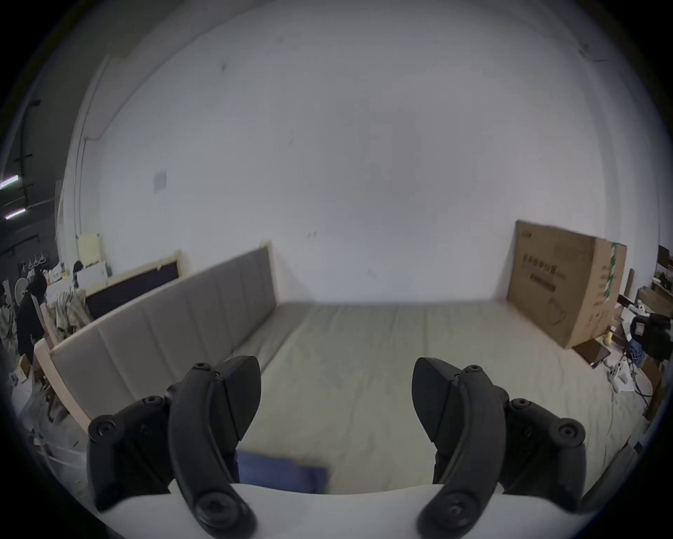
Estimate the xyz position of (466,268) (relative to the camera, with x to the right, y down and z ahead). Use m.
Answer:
(0.751, -0.011, 1.005)

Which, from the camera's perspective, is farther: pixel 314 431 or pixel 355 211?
pixel 355 211

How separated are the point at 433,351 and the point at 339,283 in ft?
2.131

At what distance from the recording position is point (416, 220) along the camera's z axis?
0.984 metres

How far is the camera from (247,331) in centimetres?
85.2

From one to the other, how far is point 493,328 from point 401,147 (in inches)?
39.73

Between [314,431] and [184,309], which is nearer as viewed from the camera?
[314,431]

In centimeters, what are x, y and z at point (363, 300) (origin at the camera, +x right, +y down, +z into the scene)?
(15.7, 17.9, 116.2)

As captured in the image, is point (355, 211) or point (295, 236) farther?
point (295, 236)

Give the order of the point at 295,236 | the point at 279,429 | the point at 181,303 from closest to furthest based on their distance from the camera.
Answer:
the point at 279,429
the point at 181,303
the point at 295,236

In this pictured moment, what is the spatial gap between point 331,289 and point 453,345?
730mm

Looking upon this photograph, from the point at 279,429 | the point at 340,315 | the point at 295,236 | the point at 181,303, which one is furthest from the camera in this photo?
the point at 295,236

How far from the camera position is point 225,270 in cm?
73.1

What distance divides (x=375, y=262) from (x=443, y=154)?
713 millimetres

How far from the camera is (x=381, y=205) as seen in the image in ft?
3.263

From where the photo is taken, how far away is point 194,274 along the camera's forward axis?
23.05 inches

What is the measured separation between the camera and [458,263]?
1.005 m

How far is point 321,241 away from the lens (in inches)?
43.57

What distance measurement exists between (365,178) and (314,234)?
41.3cm

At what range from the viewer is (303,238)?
43.94 inches

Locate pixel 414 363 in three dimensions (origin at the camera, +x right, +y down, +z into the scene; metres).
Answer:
(0.269, 0.324, 0.613)

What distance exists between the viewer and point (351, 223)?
1049 millimetres

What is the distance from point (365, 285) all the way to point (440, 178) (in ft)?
2.409
